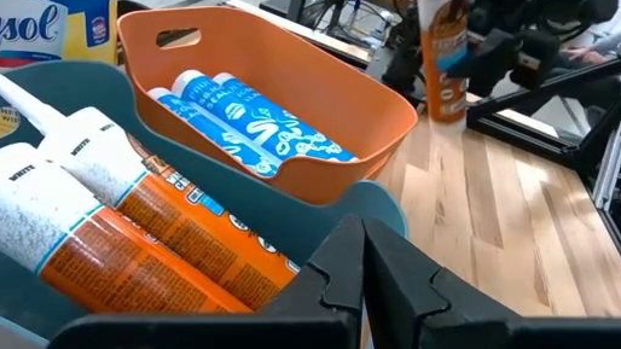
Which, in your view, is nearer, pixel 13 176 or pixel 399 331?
pixel 399 331

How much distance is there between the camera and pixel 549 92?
2.158 ft

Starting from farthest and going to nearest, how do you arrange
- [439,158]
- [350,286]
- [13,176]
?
[439,158] > [13,176] > [350,286]

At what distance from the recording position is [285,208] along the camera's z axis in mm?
314

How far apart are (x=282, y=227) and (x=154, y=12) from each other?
0.28 m

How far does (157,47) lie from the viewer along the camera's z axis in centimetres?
43.9

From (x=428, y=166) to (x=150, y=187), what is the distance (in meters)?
0.43

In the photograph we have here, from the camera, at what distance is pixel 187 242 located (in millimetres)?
243

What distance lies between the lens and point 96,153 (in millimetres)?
247

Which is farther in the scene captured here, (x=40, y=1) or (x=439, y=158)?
(x=439, y=158)

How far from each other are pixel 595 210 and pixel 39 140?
75.5 cm

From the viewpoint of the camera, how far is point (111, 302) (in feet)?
0.67

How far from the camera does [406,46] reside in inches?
25.29

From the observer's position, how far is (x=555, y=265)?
47.8 centimetres

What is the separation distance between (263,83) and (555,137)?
2.041 ft

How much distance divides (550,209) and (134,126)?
1.920ft

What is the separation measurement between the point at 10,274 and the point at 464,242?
0.44 meters

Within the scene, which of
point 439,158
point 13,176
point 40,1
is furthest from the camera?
point 439,158

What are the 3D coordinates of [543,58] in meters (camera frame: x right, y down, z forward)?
(0.256, -0.128, 0.411)

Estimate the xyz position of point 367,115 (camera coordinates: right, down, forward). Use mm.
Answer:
(70, -72, 469)

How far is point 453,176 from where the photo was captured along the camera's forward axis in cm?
58.1

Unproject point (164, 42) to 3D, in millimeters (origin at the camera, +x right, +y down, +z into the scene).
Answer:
(-171, -156, 468)
